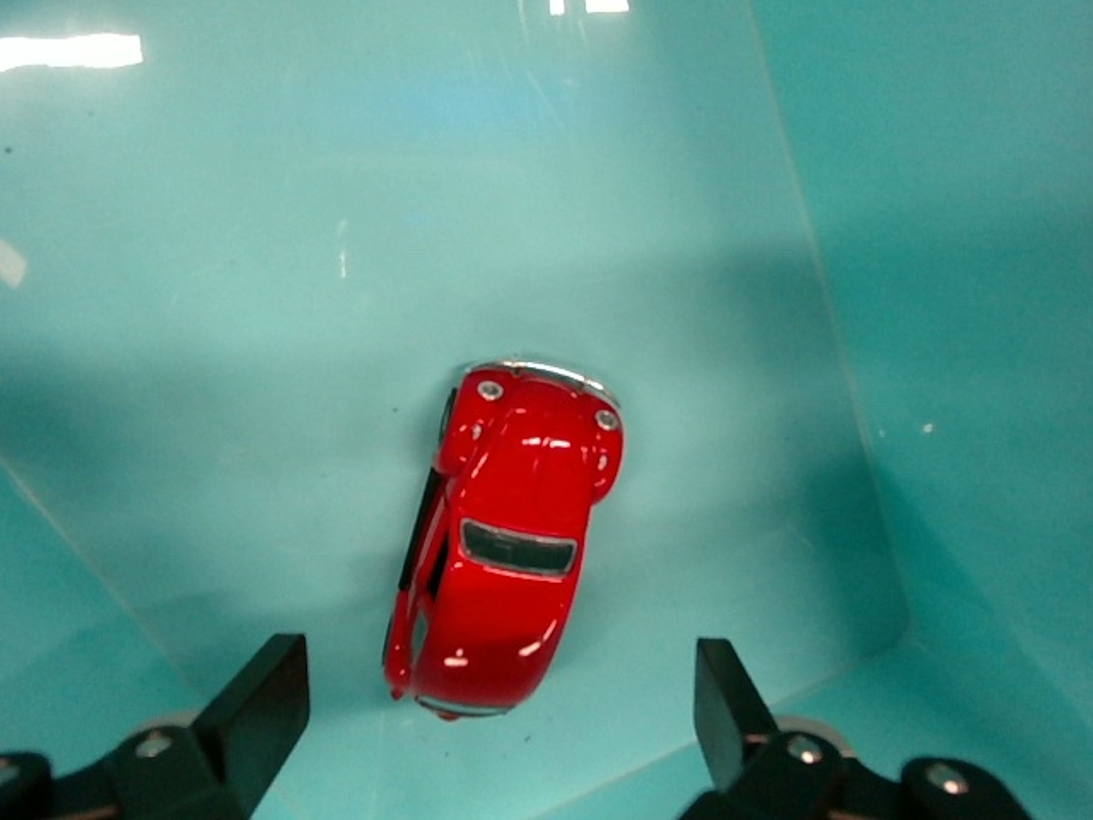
check: width of the red beetle toy near x=513, y=556 < 100 mm?
[A] No
[B] Yes
-> B
Tell me how far into the scene the blue box near x=957, y=257 sits, measured from the camera.
[A] 142 mm
[B] 73 mm
-> A
Longest visible extent of the red beetle toy near x=513, y=556?
[A] 157 mm
[B] 99 mm
-> B
How far does the red beetle toy near x=513, y=556 lie from the point of view of this shot?
[A] 29 mm
[B] 164 mm
[C] 92 mm
[D] 52 mm
-> B
Determine the distance from the red beetle toy near x=513, y=556 to the blue box near x=957, y=257.
[A] 252 mm
[B] 525 mm
[C] 121 mm
[D] 58 mm
-> C
